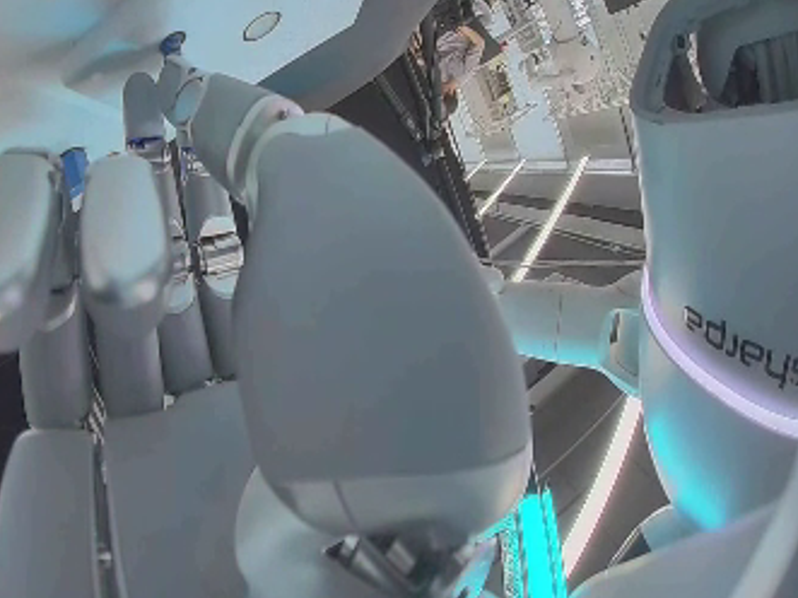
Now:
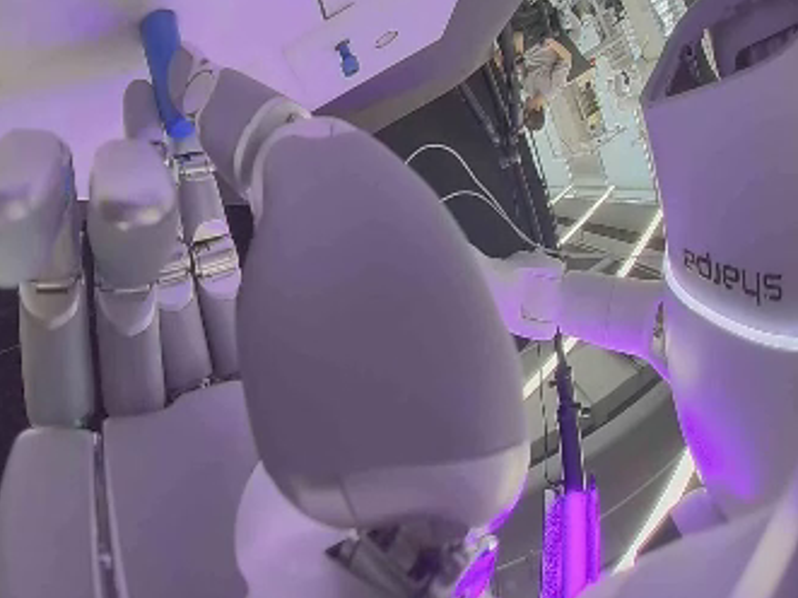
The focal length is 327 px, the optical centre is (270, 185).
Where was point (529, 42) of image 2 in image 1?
[441, 29]
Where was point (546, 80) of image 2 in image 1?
[458, 65]
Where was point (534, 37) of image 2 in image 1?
[446, 24]
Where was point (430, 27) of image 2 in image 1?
[337, 9]
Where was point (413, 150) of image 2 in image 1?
hidden
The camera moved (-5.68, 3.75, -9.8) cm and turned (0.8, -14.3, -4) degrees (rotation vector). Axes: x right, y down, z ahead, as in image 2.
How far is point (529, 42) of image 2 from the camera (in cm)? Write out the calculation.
In image 1: (441, 29)
Lens distortion: too large to triangulate
Depth ~ 204.5 cm
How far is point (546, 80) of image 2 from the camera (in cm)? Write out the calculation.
In image 1: (458, 65)
Lens distortion: too large to triangulate
Depth ~ 217.0 cm
